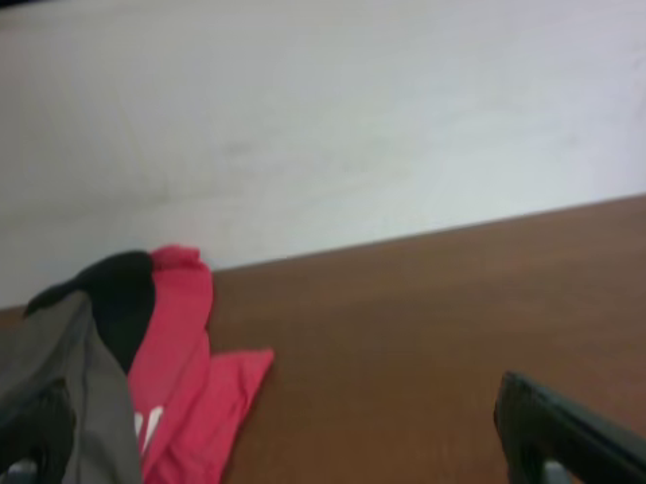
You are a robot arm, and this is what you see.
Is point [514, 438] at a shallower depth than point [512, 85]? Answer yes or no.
Yes.
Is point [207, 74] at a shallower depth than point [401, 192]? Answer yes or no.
Yes.
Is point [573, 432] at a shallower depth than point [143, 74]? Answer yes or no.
Yes.
